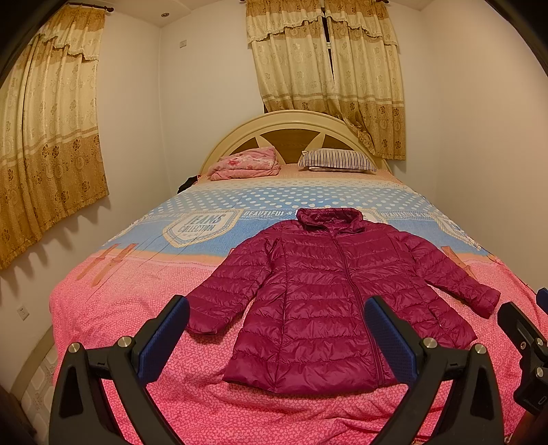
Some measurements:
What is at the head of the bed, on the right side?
A striped pillow
For this image, determine the depth of the folded pink blanket @ [247, 164]. Measure in feet. No need to be exact. Don't use digits.
five feet
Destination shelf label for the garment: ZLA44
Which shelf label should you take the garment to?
The garment should go to the shelf labelled ZLA44.
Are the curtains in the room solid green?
No, they're yellowish-gold and patterned.
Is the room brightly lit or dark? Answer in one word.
Bright
